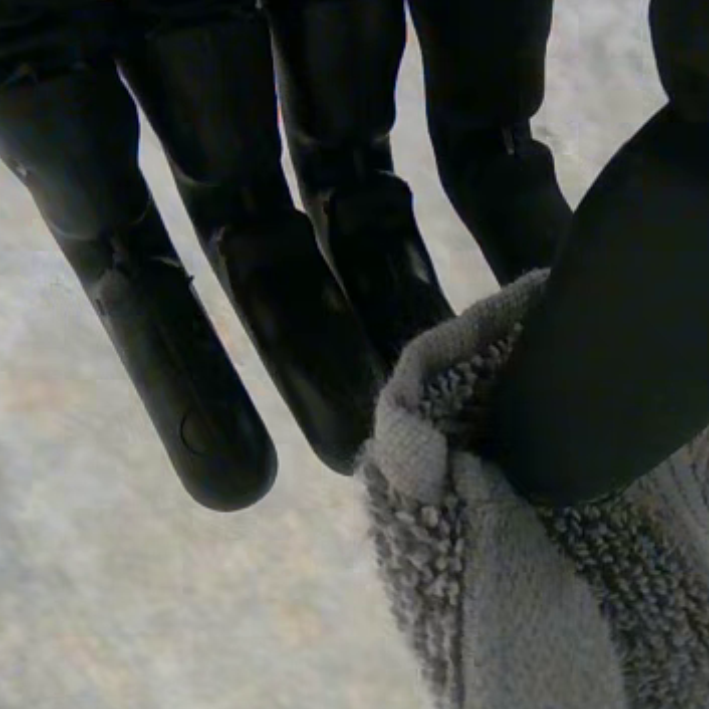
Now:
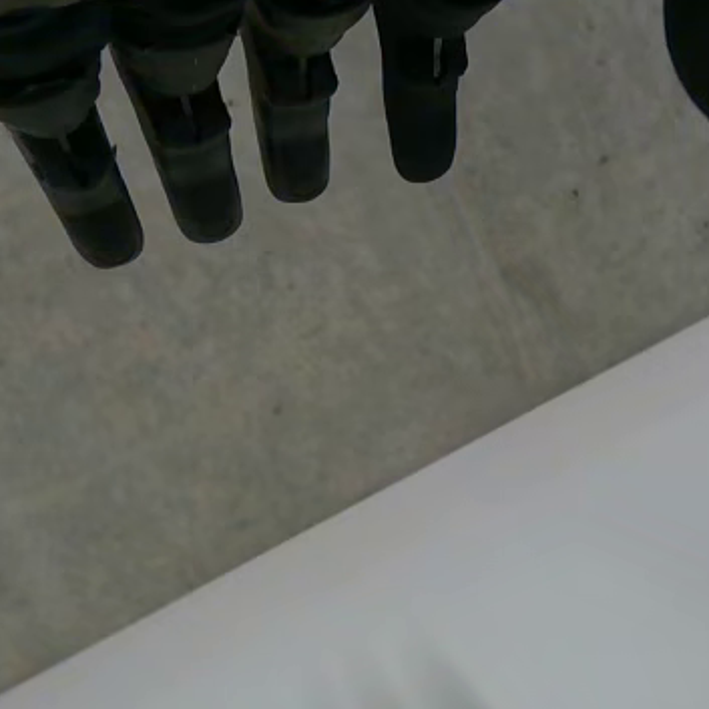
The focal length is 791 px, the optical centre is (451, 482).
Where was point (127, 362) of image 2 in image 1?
[293, 583]
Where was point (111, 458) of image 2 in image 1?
[279, 666]
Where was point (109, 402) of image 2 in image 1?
[278, 618]
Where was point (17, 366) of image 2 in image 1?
[202, 593]
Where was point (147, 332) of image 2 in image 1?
[310, 557]
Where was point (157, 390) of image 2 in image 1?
[318, 605]
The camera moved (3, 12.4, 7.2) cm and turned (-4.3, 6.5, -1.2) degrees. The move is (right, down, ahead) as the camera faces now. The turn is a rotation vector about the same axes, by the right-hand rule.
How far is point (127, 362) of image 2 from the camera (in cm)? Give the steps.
Match in image 1: (293, 583)
Lens distortion: small
With the camera's turn undone = (293, 583) rotated by (4.3, -6.5, 1.2) degrees = (197, 521)
Parallax in y = 521 - 362 = 159 px
Pixels from centre = 521 - 482 = 39 px
Depth = (focal length * move down - pixels from centre * move ahead) / parallax = (791 * 12.4 - 39 * 7.2) / 159 = (9808.4 - 280.8) / 159 = 9527.6 / 159 = 59.9 cm
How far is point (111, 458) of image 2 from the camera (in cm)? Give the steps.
Match in image 1: (279, 666)
Lens distortion: small
With the camera's turn undone = (279, 666) rotated by (4.3, -6.5, 1.2) degrees = (182, 605)
Parallax in y = 605 - 458 = 147 px
Pixels from centre = 605 - 482 = 123 px
Depth = (focal length * move down - pixels from centre * move ahead) / parallax = (791 * 12.4 - 123 * 7.2) / 147 = (9808.4 - 885.6) / 147 = 8922.8 / 147 = 60.7 cm
